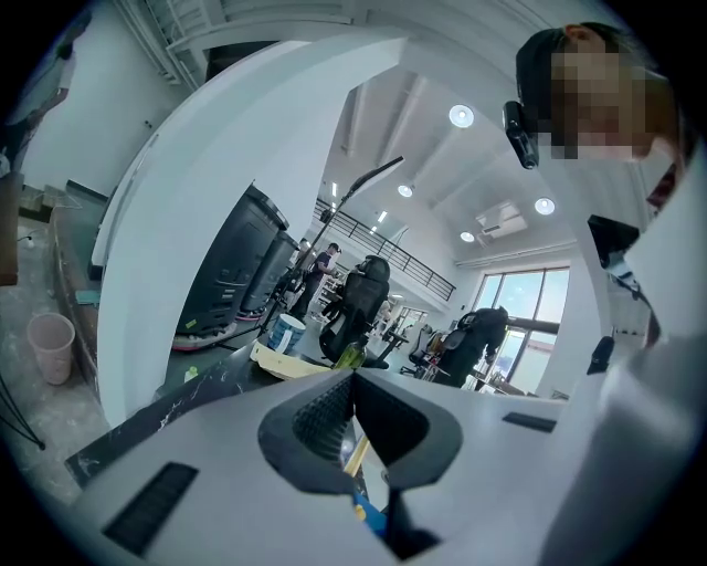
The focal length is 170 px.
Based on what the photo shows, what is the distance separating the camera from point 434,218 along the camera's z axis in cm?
600.4

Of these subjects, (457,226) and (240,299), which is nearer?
(240,299)

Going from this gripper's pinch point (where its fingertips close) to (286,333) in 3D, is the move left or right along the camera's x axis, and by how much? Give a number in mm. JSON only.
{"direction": "left", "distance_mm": 162}

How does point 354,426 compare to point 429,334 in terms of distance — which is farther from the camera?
point 429,334

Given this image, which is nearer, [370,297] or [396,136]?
[370,297]

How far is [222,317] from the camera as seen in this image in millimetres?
970

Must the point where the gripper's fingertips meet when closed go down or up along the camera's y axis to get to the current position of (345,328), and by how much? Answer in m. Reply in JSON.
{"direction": "down", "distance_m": 0.283}

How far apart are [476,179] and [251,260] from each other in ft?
20.422

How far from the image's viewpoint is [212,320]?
86.7 centimetres

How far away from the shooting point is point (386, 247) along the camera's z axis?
262.54 inches

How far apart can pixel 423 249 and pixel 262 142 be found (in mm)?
7027

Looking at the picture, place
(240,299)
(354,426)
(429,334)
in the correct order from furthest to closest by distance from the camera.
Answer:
(429,334), (240,299), (354,426)

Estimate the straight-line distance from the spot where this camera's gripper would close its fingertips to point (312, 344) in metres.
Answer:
2.214

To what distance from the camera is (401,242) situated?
662.3cm

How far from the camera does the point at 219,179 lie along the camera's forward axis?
37.8 cm

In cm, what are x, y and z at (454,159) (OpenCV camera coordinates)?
(314.7, -387.8, 399.7)

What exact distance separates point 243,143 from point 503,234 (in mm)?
7007

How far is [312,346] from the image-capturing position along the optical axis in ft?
6.654

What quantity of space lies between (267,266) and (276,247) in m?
0.221

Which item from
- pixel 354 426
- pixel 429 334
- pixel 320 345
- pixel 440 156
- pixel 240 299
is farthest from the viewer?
pixel 440 156

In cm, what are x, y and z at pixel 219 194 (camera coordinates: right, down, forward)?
(-42.9, -29.0, 41.1)

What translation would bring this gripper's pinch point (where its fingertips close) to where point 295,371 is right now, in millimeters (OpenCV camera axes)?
(-135, 140, 223)

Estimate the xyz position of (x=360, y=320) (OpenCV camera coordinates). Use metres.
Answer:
(0.055, 0.263, 1.211)

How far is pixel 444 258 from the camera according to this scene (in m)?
6.548

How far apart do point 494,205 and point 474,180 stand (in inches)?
42.01

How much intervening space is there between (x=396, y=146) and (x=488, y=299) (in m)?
6.447

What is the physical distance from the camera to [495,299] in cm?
487.3
